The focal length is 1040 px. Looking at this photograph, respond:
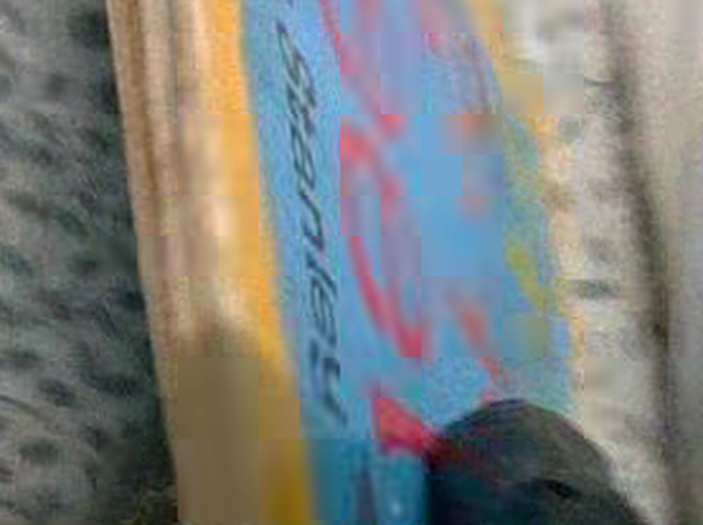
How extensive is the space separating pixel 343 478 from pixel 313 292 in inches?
0.53

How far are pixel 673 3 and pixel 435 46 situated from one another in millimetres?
148

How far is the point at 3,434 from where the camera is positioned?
0.284 feet

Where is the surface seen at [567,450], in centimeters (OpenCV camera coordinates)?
(1.8, 1.6, 8.6)

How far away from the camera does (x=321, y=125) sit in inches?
3.49

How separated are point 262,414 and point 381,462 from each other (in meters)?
0.021

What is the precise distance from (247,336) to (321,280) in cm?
1.6

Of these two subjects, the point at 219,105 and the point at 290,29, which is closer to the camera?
the point at 219,105

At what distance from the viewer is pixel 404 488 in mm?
82

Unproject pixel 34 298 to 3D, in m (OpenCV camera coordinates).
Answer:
(-0.029, 0.003, 0.093)

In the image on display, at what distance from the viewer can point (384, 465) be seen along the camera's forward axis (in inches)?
3.11

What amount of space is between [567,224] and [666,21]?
0.214 ft

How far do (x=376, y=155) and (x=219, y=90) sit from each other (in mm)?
41

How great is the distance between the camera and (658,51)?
27.0 centimetres

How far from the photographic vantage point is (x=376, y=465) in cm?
7.7

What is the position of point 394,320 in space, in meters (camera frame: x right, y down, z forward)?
(0.004, 0.006, 0.097)

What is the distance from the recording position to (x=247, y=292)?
6.3 centimetres

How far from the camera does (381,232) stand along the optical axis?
101 millimetres

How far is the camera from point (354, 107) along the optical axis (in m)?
0.101
